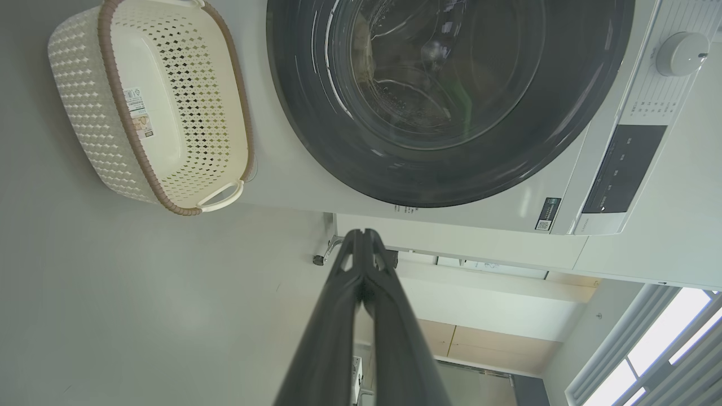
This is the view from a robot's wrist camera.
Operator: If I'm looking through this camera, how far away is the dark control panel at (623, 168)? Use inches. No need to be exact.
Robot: It's 16 inches away.
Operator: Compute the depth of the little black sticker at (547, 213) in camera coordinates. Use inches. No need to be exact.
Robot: Around 18 inches.
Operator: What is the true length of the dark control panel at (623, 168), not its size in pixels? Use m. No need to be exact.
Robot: It's 0.14 meters long.
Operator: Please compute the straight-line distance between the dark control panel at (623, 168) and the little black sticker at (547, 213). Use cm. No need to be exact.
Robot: 12 centimeters or so.
